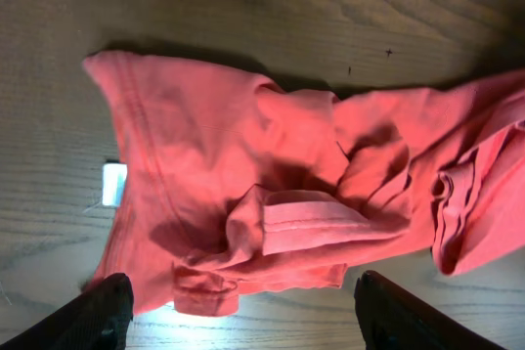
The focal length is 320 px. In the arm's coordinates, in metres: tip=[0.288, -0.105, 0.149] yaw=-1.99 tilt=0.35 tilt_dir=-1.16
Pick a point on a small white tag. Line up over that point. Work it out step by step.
Small white tag: pixel (115, 170)
Going straight down, the gripper lands at: (196, 185)
Error right in the image ≈ -0.056 m
Error up in the image ≈ 0.009 m
Image right, in the arm's axes = (cos(yaw), sin(yaw)) = (cos(-1.99), sin(-1.99)) = (-0.407, -0.913)
Image up, in the arm's axes = (-sin(yaw), cos(yaw)) = (0.913, -0.407)
Move = error right × image right + error up × image up = -0.056 × (-0.407, -0.913) + 0.009 × (0.913, -0.407) = (0.031, 0.047) m
New position = tip + move = (0.288, -0.105) + (0.031, 0.047) = (0.319, -0.058) m
Length of the move = √(0.031² + 0.047²) = 0.056 m
Lined up before the move (within 0.02 m)? 0.056 ≥ 0.02, so no
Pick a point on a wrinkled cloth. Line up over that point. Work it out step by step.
Wrinkled cloth: pixel (295, 185)
Going straight down, the gripper lands at: (196, 185)
Error right in the image ≈ 0.080 m
Error up in the image ≈ -0.004 m
Image right, in the arm's axes = (cos(yaw), sin(yaw)) = (cos(-1.99), sin(-1.99)) = (-0.407, -0.913)
Image up, in the arm's axes = (-sin(yaw), cos(yaw)) = (0.913, -0.407)
Move = error right × image right + error up × image up = 0.080 × (-0.407, -0.913) + (-0.004) × (0.913, -0.407) = (-0.036, -0.071) m
New position = tip + move = (0.288, -0.105) + (-0.036, -0.071) = (0.252, -0.176) m
Length of the move = √((-0.036)² + (-0.071)²) = 0.080 m
Lined up before the move (within 0.02 m)? 0.080 ≥ 0.02, so no
